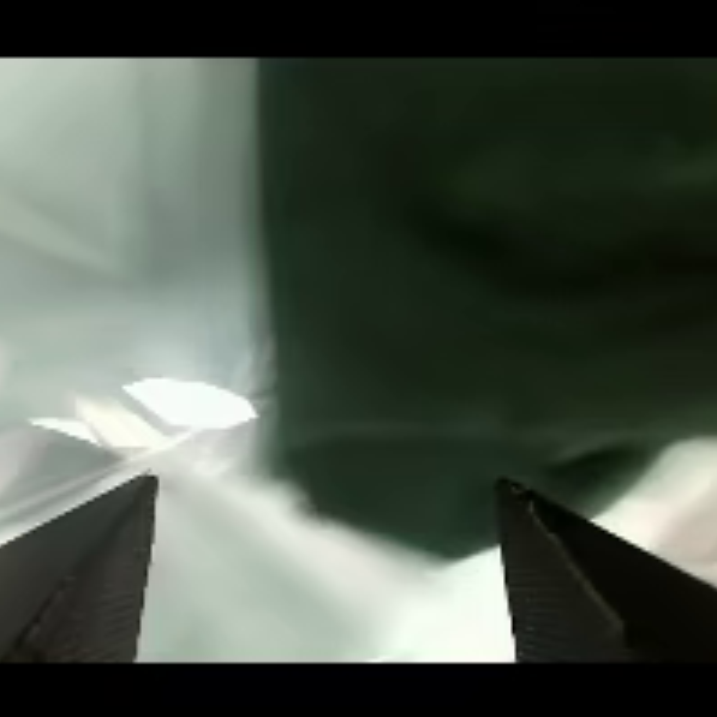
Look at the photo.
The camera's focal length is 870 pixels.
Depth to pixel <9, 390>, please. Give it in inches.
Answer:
6.0 inches
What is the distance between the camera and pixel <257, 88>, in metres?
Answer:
0.168 metres
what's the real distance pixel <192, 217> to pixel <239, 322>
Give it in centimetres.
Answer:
2.9 centimetres
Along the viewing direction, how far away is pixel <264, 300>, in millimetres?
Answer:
191 millimetres
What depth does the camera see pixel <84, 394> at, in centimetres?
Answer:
16.6 centimetres
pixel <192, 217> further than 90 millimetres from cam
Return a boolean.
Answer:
True
